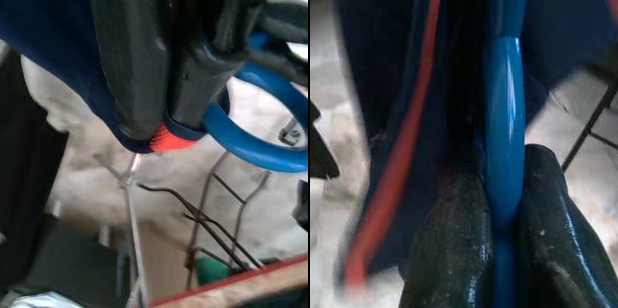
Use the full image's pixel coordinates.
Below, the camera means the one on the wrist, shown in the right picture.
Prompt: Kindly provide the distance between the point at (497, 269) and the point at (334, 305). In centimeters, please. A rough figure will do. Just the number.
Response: 80

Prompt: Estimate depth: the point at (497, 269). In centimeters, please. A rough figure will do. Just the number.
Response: 7

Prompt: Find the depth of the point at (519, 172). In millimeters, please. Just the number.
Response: 71

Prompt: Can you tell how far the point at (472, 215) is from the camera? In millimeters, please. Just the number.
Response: 63

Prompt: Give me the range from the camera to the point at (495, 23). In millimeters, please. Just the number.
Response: 77

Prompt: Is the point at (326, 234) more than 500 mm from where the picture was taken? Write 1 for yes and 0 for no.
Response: 1

